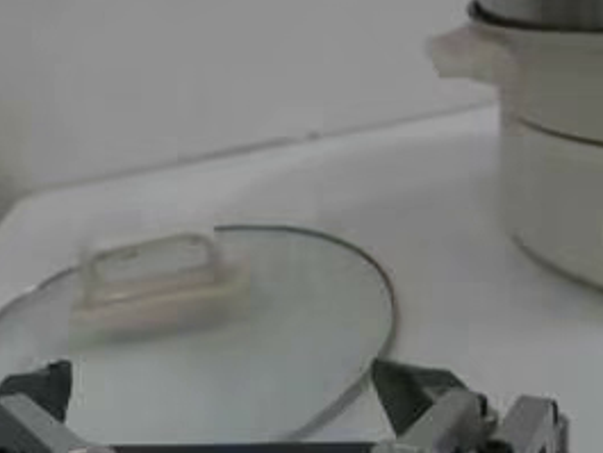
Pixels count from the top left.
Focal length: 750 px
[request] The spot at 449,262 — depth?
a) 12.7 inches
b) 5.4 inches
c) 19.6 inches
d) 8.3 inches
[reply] c
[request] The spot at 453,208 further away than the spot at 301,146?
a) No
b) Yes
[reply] a
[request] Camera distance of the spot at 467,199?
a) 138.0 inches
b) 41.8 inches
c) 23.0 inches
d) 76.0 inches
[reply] c
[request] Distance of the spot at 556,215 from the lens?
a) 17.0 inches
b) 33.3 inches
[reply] a
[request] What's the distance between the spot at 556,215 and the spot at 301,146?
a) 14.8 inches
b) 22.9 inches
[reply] a
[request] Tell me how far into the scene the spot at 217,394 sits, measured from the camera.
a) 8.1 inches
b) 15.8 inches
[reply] b
